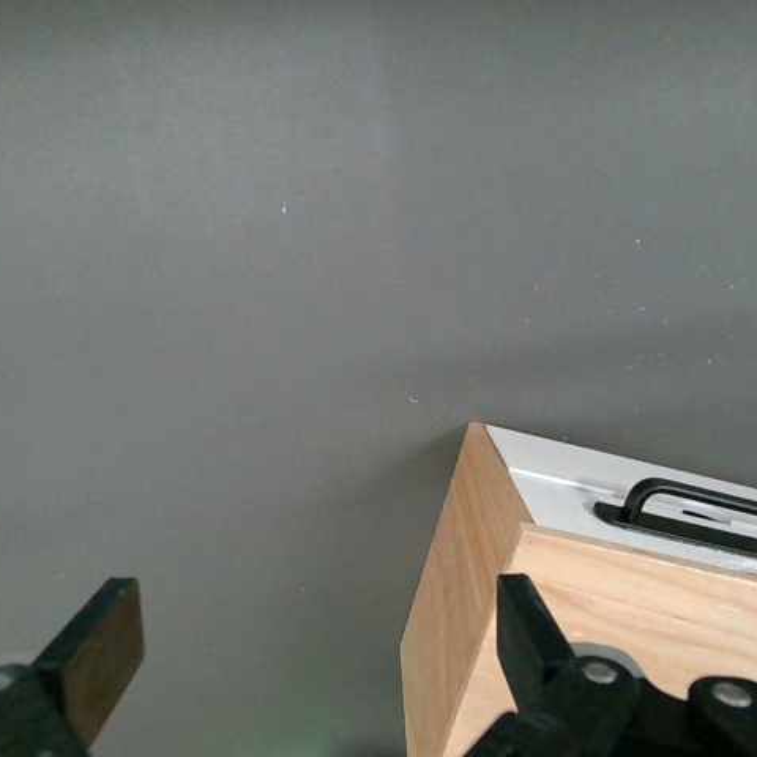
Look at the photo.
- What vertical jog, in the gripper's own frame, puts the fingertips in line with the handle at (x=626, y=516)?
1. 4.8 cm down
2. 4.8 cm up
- 1
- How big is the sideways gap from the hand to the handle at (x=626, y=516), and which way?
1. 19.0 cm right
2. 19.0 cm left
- 1
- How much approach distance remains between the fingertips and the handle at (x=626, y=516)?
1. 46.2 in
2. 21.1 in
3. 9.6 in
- 3
